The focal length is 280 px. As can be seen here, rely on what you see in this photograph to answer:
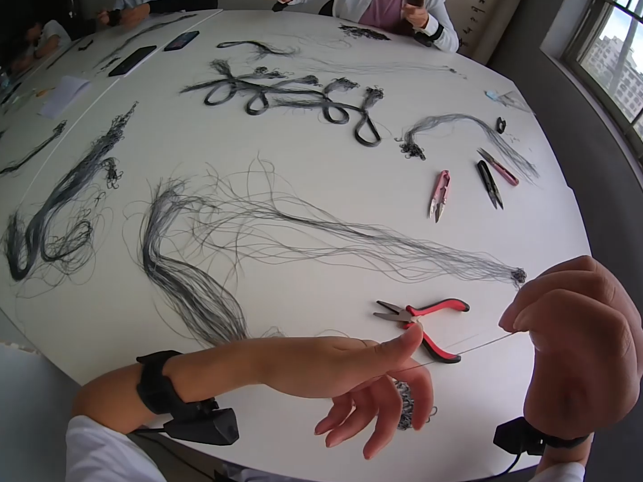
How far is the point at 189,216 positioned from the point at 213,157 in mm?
105

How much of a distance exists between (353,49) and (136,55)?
64.7 centimetres

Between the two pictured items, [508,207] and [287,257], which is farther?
[508,207]

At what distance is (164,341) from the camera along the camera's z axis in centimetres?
25.2

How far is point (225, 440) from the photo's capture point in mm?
175

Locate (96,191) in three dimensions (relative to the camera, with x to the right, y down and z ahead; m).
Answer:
(-0.353, -0.081, 0.322)

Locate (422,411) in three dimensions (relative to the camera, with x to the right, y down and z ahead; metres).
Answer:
(0.066, 0.113, 0.148)

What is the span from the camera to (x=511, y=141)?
523 mm

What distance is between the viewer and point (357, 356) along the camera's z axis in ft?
0.474

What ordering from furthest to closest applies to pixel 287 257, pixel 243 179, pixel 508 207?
pixel 508 207, pixel 243 179, pixel 287 257

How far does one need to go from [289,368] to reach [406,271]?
8.72 inches

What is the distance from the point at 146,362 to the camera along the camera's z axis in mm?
167

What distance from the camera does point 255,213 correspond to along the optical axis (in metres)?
0.335

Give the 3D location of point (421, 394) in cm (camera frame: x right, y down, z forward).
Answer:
(6.5, 10.0, 15.2)

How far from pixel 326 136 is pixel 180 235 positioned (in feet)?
0.849

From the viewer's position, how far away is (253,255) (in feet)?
1.018

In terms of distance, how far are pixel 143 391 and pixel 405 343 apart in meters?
0.193

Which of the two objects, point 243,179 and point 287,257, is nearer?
point 287,257

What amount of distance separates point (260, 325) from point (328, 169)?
0.224 metres

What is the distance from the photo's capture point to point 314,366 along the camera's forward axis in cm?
14.3

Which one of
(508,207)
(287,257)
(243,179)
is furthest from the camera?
(508,207)

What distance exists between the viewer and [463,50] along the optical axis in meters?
1.261

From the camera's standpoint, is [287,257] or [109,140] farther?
[109,140]
